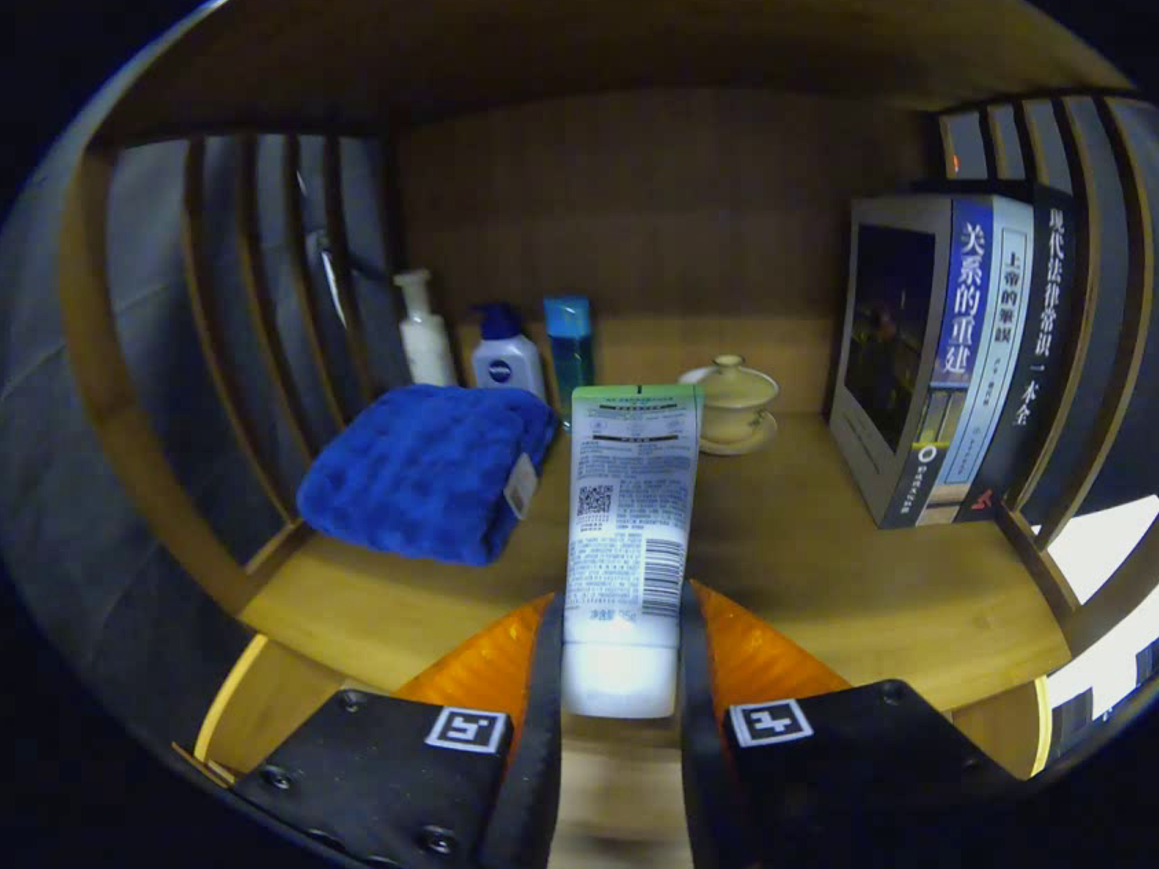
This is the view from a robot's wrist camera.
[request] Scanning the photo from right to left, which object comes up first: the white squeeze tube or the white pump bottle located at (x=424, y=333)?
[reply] The white squeeze tube
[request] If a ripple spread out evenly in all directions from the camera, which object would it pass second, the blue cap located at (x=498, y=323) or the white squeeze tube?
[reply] The blue cap
